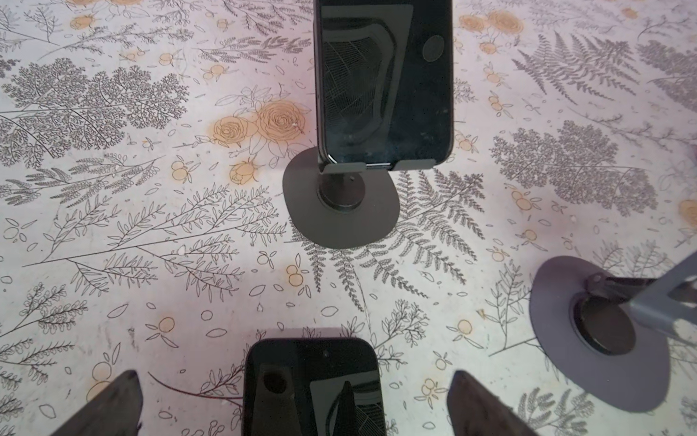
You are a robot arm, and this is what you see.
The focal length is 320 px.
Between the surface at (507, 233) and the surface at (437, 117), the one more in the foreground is the surface at (437, 117).
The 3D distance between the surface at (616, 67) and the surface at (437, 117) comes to 0.300 m.
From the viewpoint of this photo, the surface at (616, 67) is 0.351 m away.
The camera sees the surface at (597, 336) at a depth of 0.211 m.
